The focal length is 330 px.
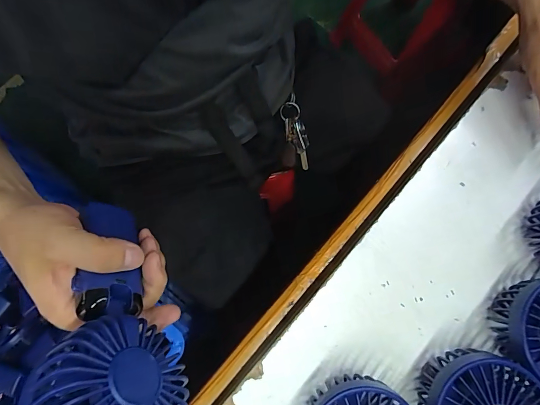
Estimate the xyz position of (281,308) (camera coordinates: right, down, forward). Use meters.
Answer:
(0.010, 0.101, 0.322)

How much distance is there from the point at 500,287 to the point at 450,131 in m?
0.15

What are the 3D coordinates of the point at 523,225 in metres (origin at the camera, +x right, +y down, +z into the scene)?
(0.233, 0.021, 0.320)

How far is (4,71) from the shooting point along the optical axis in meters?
0.25

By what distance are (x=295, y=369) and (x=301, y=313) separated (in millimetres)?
45

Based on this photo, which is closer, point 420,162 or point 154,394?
point 154,394

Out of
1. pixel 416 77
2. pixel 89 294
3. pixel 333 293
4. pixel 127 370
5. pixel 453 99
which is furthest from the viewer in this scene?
pixel 416 77

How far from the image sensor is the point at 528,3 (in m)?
0.29

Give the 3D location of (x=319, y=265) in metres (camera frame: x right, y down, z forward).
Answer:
(0.047, 0.061, 0.327)

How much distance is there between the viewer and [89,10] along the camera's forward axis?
0.23 meters

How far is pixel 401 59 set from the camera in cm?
94.8

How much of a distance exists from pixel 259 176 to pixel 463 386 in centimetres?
33.3

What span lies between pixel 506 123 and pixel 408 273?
0.18 m

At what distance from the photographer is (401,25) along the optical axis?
1.29 m

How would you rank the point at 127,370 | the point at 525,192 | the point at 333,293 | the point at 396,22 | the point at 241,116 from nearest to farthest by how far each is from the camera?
the point at 127,370 < the point at 333,293 < the point at 525,192 < the point at 241,116 < the point at 396,22

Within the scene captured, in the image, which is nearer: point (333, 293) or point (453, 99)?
point (333, 293)

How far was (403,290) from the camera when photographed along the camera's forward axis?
0.994 ft

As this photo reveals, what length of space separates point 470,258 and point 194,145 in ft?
1.08

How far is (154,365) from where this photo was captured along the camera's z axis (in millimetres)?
197

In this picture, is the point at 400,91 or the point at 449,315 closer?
the point at 449,315

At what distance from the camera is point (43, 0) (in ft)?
0.69

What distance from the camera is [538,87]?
0.986 feet

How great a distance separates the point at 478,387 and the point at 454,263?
9.9 centimetres
